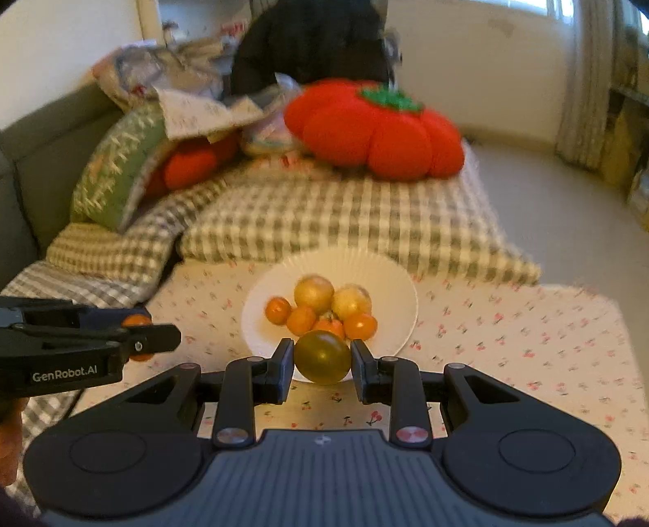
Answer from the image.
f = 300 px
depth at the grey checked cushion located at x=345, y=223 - 0.465 metres
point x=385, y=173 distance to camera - 0.507 metres
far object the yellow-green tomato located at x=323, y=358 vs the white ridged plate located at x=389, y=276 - the white ridged plate
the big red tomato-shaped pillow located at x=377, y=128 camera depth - 0.479 metres
